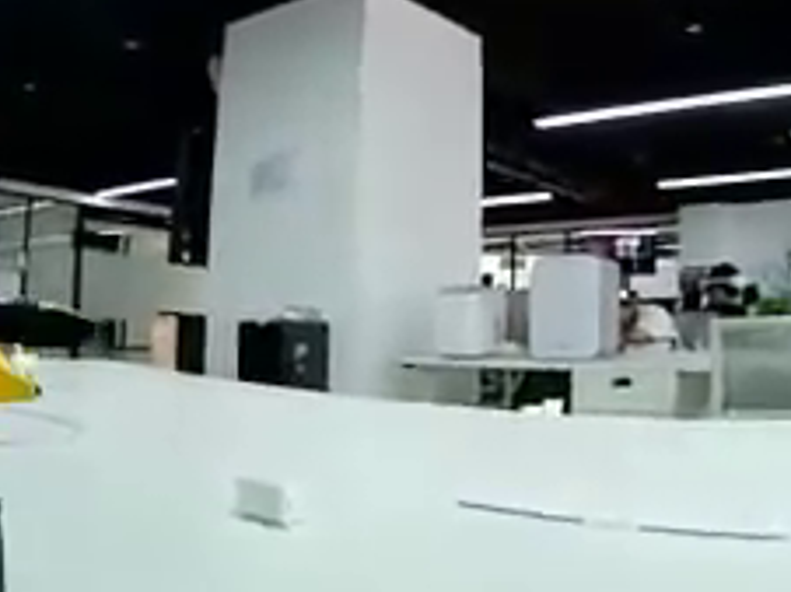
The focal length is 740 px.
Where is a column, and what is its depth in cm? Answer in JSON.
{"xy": [348, 162], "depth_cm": 344.4}
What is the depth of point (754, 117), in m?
5.101
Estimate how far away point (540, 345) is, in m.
2.811
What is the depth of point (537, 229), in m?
5.555
